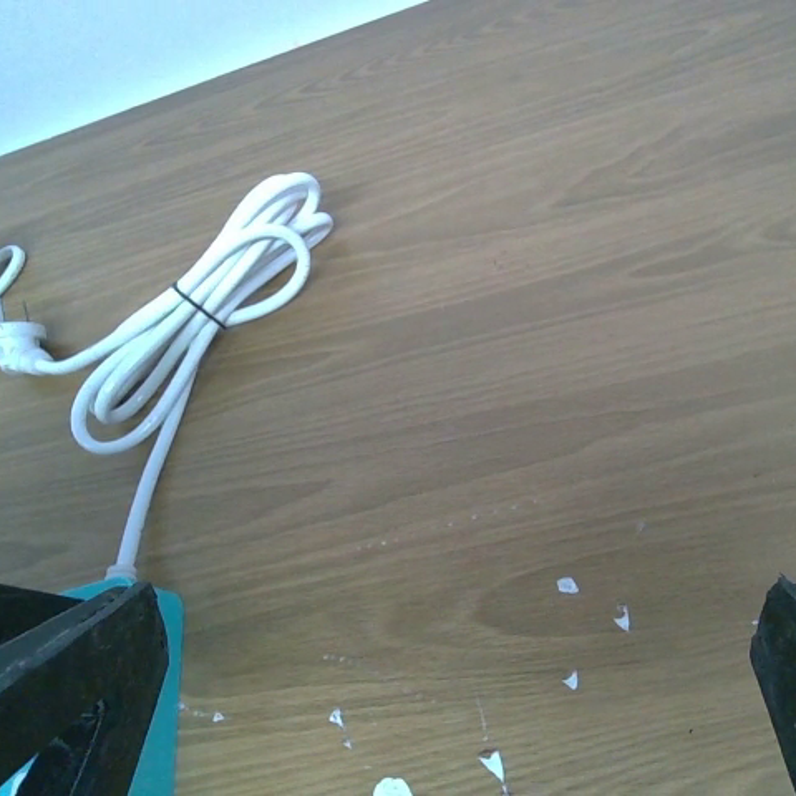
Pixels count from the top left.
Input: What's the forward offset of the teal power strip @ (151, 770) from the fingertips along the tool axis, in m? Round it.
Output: 0.07 metres.
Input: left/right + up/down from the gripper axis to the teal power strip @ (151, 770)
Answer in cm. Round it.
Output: Go 11 centimetres to the left and 14 centimetres down.
